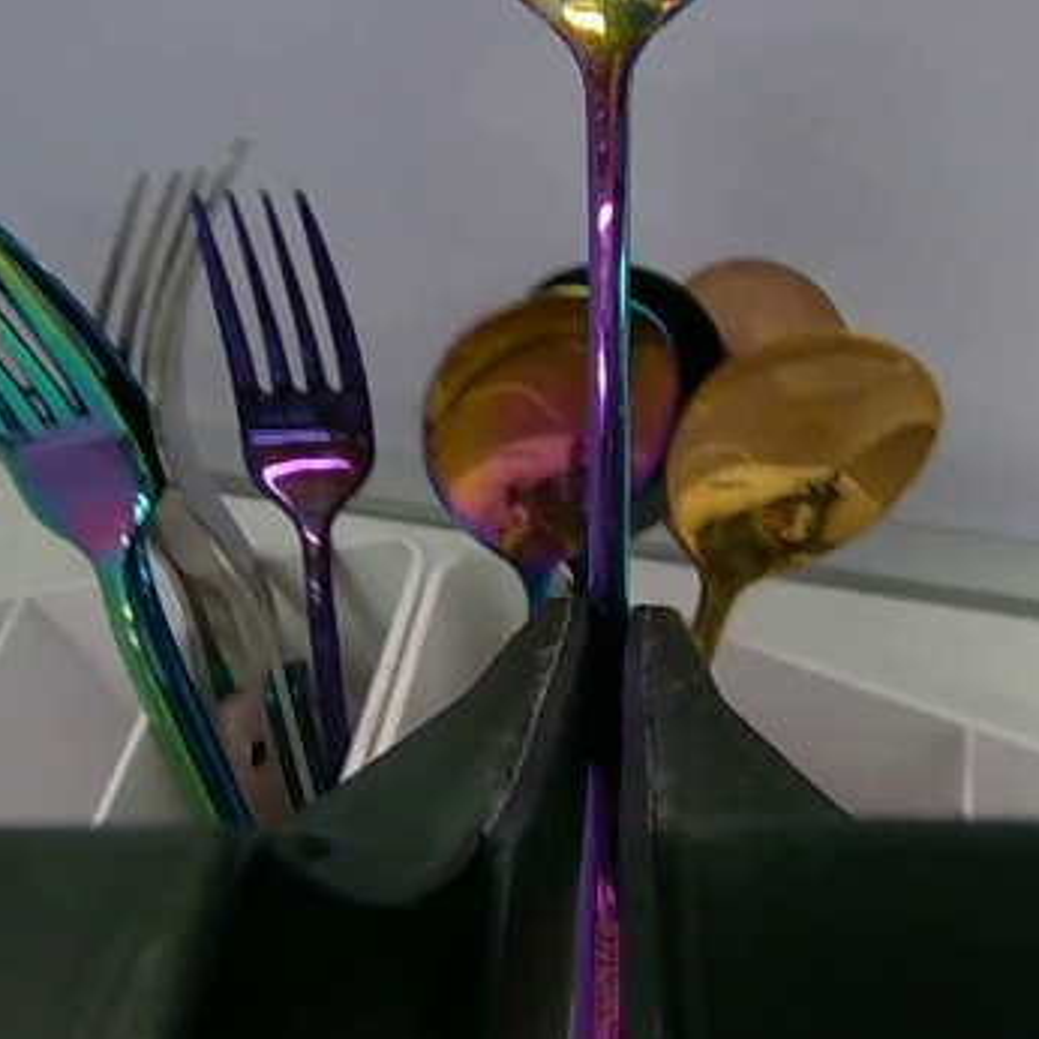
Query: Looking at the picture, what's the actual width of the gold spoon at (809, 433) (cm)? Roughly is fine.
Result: 5 cm
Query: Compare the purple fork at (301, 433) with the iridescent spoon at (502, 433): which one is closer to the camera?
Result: The iridescent spoon
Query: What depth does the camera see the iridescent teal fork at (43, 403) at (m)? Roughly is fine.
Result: 0.19 m
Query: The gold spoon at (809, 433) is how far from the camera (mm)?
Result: 173 mm
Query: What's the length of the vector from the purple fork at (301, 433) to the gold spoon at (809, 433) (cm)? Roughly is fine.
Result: 9 cm
